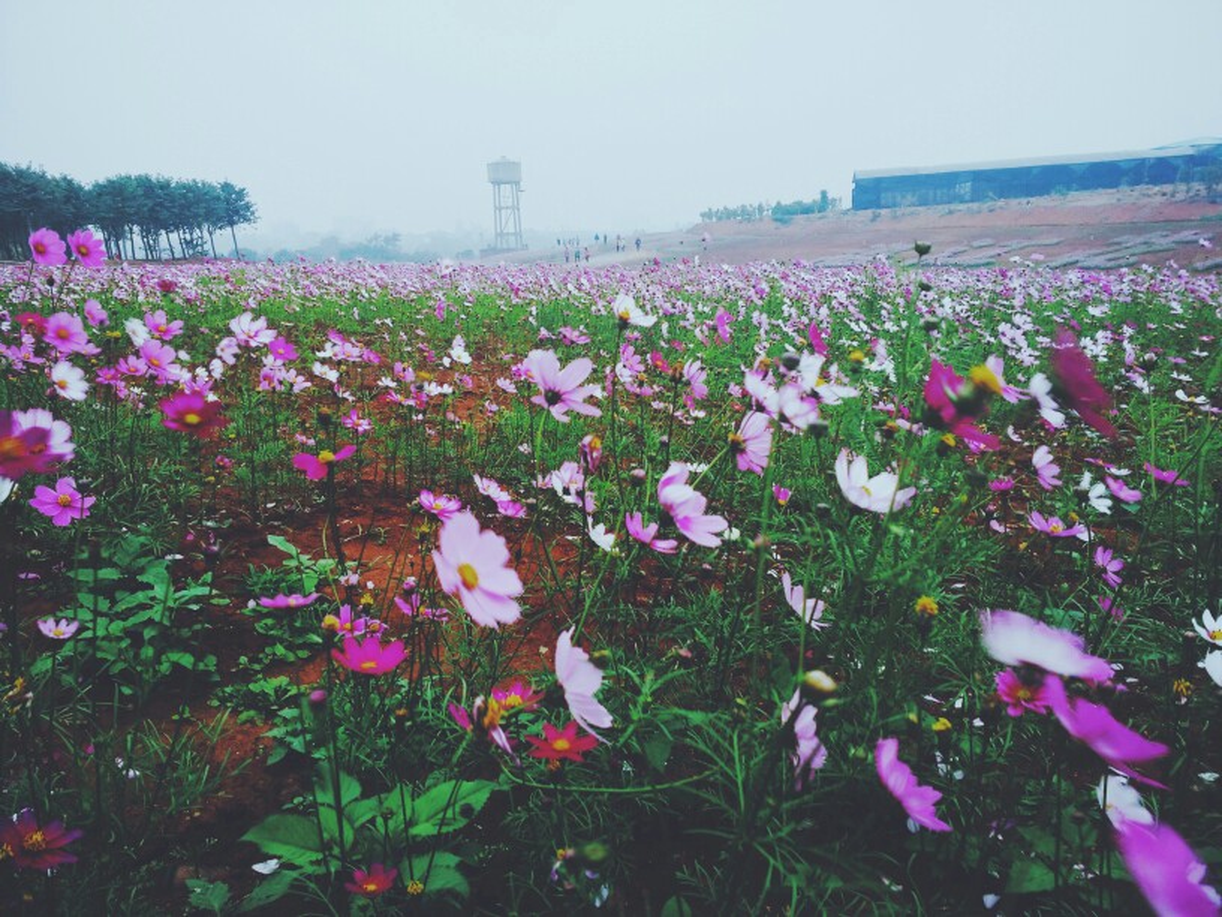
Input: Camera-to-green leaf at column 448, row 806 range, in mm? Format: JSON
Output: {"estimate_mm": 549}
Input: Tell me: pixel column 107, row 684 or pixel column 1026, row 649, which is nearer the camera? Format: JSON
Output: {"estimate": "pixel column 1026, row 649"}
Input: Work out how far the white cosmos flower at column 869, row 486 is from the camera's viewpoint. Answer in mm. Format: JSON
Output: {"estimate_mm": 589}
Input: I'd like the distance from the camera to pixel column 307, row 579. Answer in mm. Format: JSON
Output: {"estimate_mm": 656}
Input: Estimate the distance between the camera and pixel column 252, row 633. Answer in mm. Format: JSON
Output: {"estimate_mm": 640}
